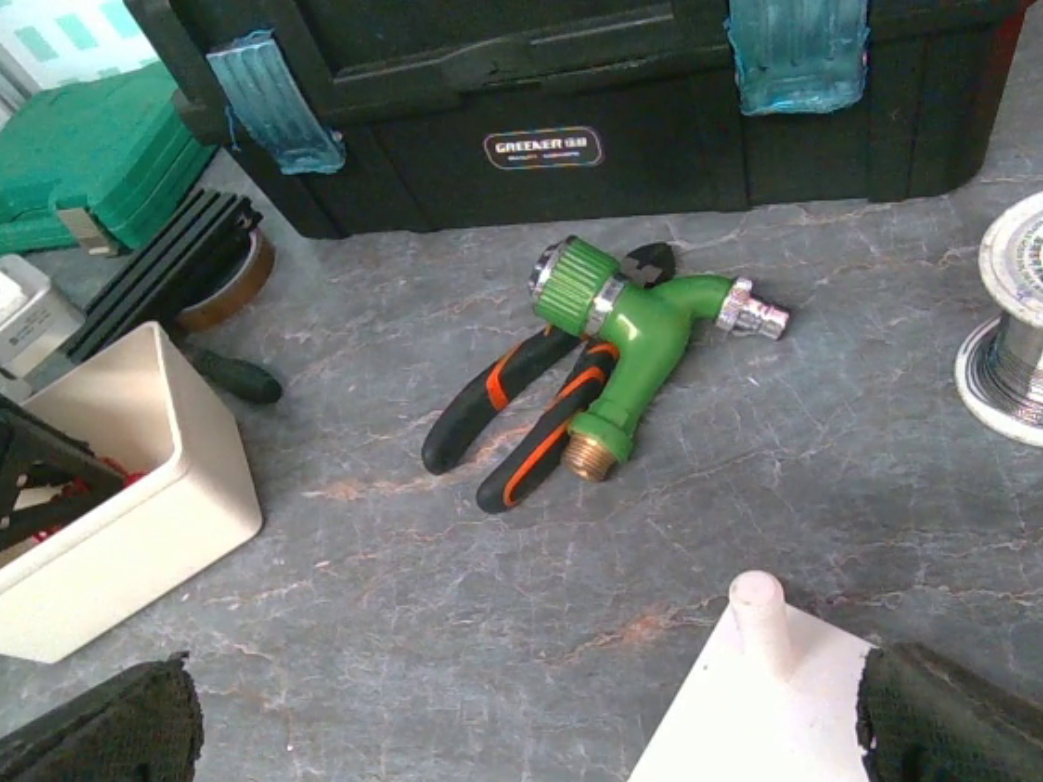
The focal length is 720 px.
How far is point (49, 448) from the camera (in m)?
0.321
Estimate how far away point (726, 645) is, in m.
0.238
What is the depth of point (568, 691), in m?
0.261
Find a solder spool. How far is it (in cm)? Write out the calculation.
Location: (1029, 366)
Edge pixels: (1028, 199), (1028, 443)
Apparent size = 443 - 199 = 244 px
Actual size ~ 8.2 cm
Distance from the camera = focal length * actual size / apparent size = 720 * 8.2 / 244 = 24.2 cm
